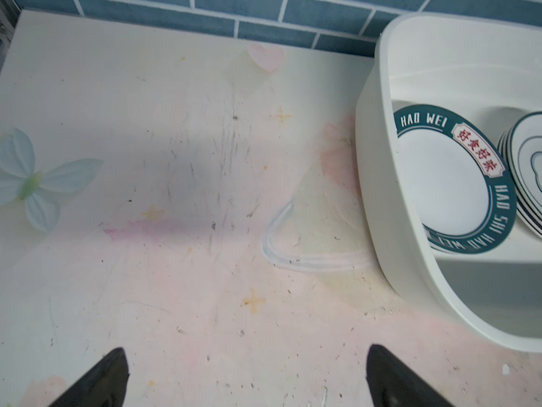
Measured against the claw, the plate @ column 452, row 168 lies right.
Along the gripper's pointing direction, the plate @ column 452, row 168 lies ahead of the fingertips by 233 millimetres.
